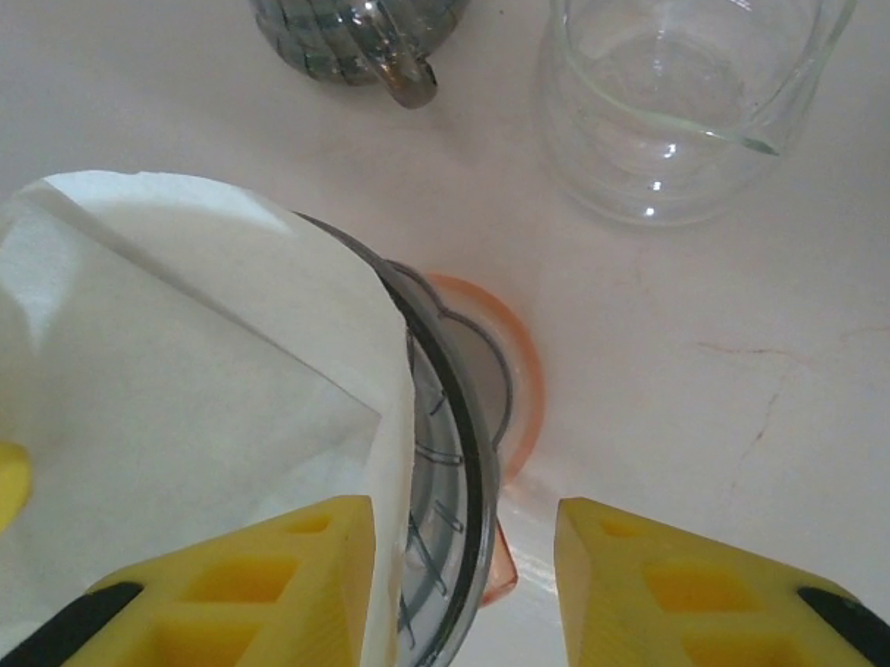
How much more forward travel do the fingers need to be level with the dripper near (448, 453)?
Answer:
about 1.2cm
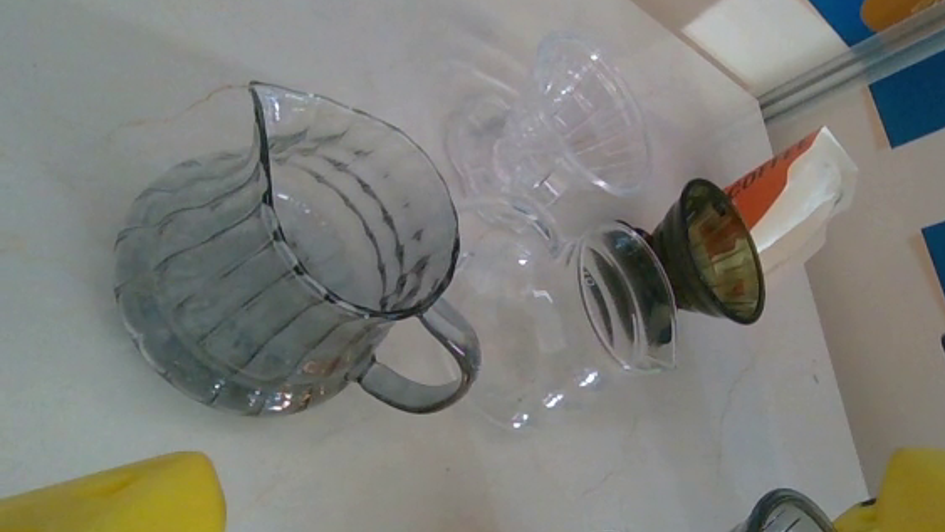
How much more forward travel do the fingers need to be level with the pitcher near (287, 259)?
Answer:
about 10.4cm
